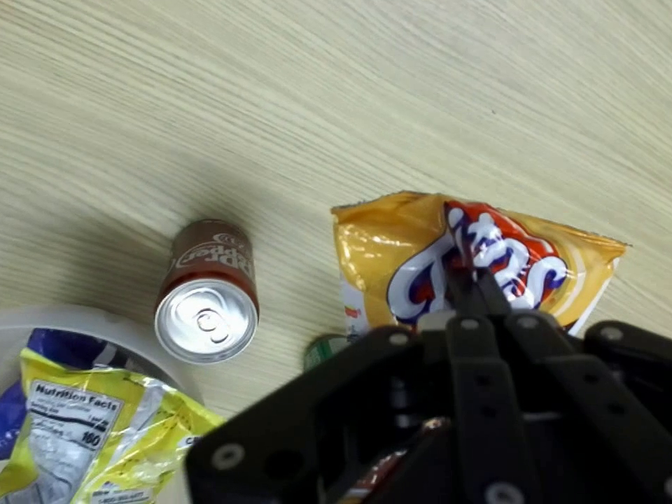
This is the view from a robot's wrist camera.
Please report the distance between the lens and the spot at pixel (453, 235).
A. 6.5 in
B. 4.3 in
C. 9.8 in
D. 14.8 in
A
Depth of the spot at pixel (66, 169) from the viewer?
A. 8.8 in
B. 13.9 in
B
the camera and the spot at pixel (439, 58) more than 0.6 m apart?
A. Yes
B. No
B
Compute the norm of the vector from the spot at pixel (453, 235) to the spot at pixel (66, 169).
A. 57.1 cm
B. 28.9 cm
B
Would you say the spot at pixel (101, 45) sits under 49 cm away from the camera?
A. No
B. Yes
B
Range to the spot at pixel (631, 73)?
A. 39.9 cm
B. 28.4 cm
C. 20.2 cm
A
